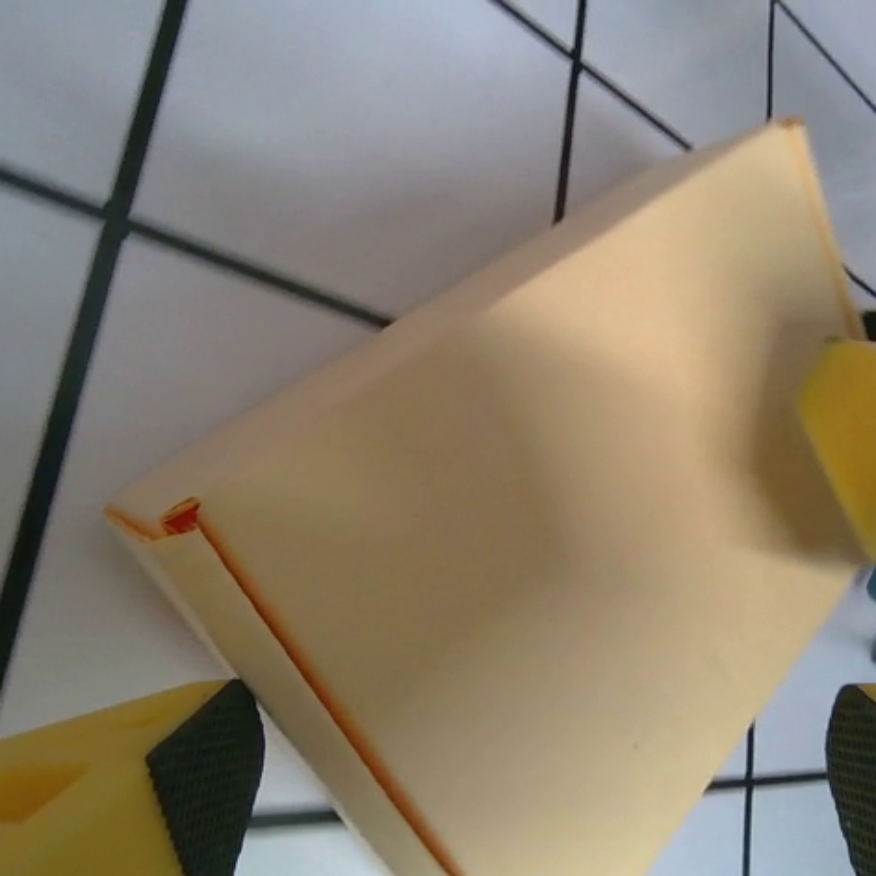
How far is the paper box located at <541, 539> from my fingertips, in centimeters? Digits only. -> 3.1
